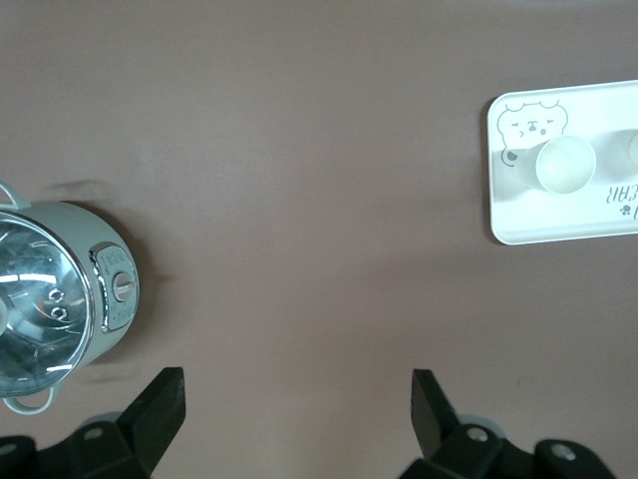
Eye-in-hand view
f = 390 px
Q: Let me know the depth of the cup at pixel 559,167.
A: roughly 0.515 metres
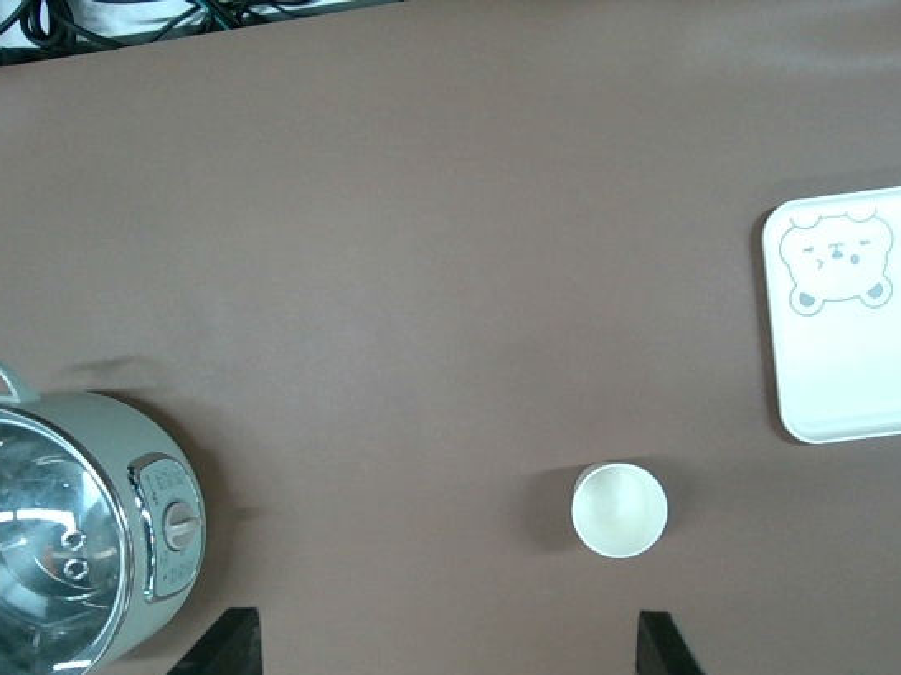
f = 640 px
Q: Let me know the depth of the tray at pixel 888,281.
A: roughly 0.579 metres
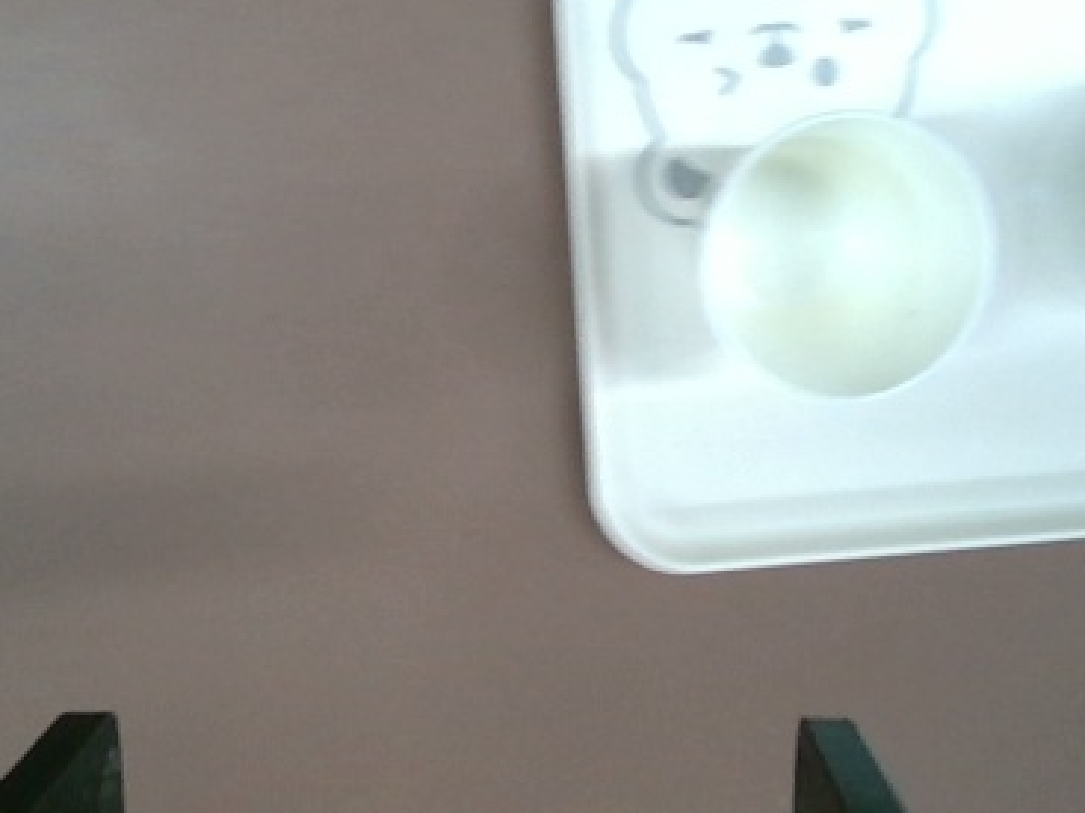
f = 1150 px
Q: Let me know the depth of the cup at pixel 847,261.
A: roughly 0.382 metres
